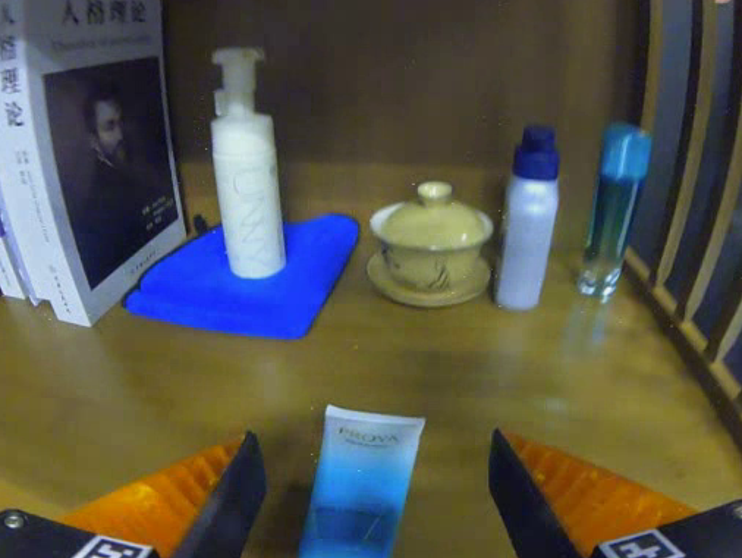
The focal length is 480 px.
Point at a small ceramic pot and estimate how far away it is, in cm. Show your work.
Location: (433, 231)
Opposite edges: (381, 243), (486, 243)
Apparent size = 486 - 381 = 105 px
Real size ≈ 6.5 cm
Distance from the camera = focal length * real size / apparent size = 480 * 6.5 / 105 = 29.7 cm
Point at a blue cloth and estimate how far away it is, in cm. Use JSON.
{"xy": [191, 292], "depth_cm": 29.7}
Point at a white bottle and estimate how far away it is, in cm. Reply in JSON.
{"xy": [537, 157], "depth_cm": 26.7}
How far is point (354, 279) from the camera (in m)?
0.352
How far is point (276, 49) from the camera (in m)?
0.352
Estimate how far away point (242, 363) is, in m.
0.262
